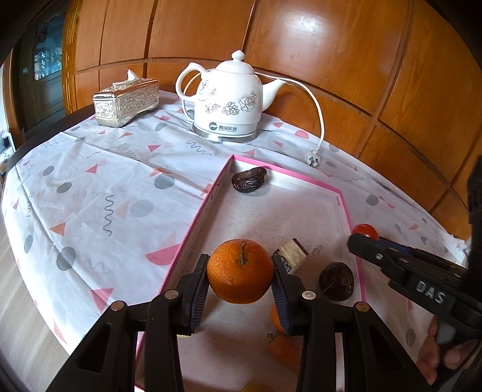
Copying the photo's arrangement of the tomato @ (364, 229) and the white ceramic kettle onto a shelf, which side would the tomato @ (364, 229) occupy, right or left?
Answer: Right
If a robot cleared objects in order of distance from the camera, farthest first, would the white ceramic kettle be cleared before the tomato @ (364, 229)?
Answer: Yes
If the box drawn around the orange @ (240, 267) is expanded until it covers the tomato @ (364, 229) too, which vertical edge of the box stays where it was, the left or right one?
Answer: Left
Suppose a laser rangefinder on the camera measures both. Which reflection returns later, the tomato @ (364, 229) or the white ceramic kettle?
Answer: The white ceramic kettle
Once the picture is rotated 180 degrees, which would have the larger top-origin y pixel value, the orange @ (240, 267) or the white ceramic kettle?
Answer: The white ceramic kettle
